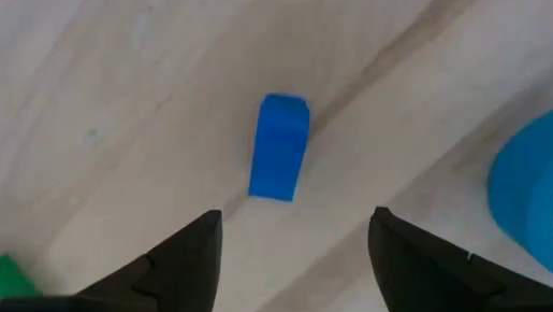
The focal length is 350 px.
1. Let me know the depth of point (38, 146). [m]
Approximately 0.142 m.
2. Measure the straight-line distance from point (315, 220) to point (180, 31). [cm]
Approximately 9.3 cm.
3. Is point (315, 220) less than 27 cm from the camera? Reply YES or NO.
YES.
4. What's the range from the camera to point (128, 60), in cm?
Approximately 13.2 cm.
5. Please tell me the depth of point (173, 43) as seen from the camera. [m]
Approximately 0.130 m.
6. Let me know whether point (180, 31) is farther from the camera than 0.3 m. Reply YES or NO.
NO.
